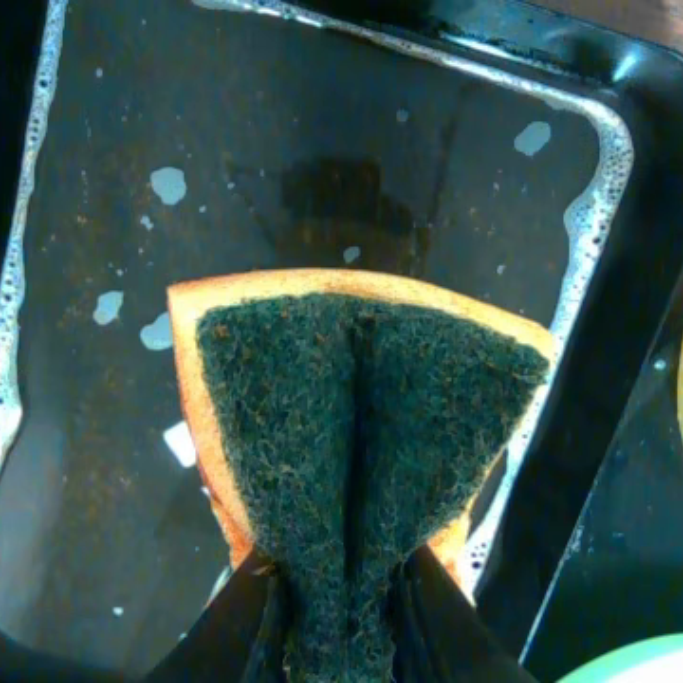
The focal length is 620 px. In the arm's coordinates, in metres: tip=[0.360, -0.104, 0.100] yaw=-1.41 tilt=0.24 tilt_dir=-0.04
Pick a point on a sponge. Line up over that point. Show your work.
Sponge: pixel (365, 418)
Spot straight below the gripper: (336, 560)
Gap right in the picture ~ 0.004 m
Gap up in the picture ~ 0.024 m
Picture right, in the arm's axes = (cos(yaw), sin(yaw)) = (cos(-1.41), sin(-1.41)) = (0.160, -0.987)
Picture up, in the arm's axes = (-sin(yaw), cos(yaw)) = (0.987, 0.160)
Move = gap right * picture right + gap up * picture up = 0.004 * (0.160, -0.987) + 0.024 * (0.987, 0.160) = (0.024, 0.000) m
Target = tip + move = (0.360, -0.104) + (0.024, 0.000) = (0.384, -0.104) m
Length of the move = sqrt(0.024**2 + 0.000**2) = 0.024 m
Lined up already (within 0.02 m)? 0.024 >= 0.02, so no
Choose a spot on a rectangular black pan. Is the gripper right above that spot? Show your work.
Rectangular black pan: pixel (110, 228)
Spot straight below the gripper: (336, 560)
Gap right in the picture ~ -0.063 m
Gap up in the picture ~ 0.047 m
Picture right, in the arm's axes = (cos(yaw), sin(yaw)) = (cos(-1.41), sin(-1.41)) = (0.160, -0.987)
Picture up, in the arm's axes = (-sin(yaw), cos(yaw)) = (0.987, 0.160)
Move = gap right * picture right + gap up * picture up = -0.063 * (0.160, -0.987) + 0.047 * (0.987, 0.160) = (0.036, 0.070) m
Target = tip + move = (0.360, -0.104) + (0.036, 0.070) = (0.396, -0.034) m
Length of the move = sqrt(0.036**2 + 0.070**2) = 0.079 m
Lined up (within 0.02 m)? 0.079 >= 0.02, so no
